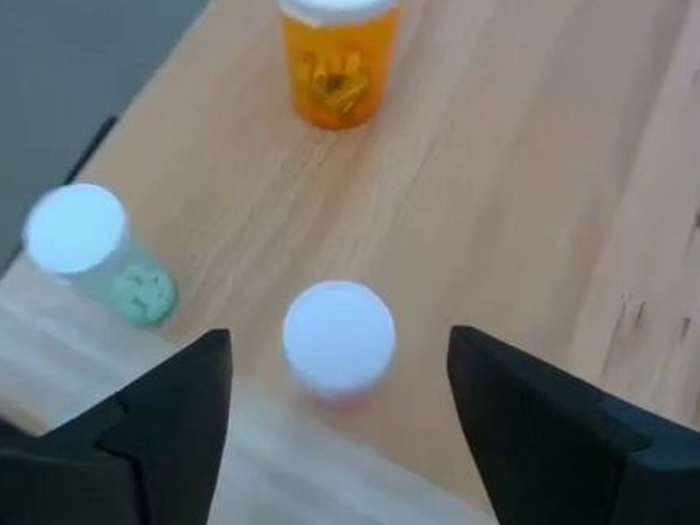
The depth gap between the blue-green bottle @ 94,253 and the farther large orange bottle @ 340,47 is 4.0 cm.
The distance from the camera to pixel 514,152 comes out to 20.9 cm.
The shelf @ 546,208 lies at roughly 20.2 cm from the camera.
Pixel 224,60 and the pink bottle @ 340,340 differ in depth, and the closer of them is the pink bottle @ 340,340.
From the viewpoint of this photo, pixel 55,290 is 18.8 cm away.
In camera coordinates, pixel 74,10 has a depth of 142.0 cm.
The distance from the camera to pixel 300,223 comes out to 20.0 cm.
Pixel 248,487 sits 17.6 cm from the camera.
